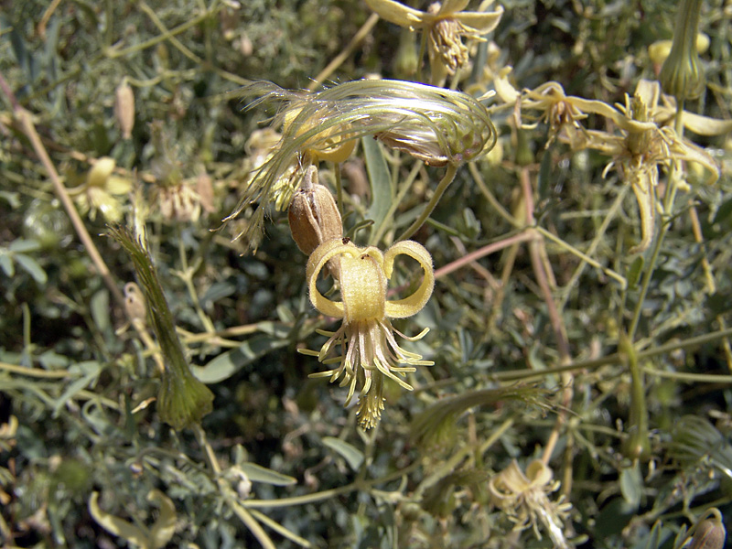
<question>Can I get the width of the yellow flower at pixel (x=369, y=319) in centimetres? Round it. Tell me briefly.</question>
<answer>About 2 cm across.</answer>
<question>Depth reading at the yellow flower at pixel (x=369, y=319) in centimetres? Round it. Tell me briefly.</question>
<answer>Its depth is about 13 cm.</answer>
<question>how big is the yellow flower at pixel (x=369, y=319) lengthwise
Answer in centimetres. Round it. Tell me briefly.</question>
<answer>That's around 3 cm.</answer>
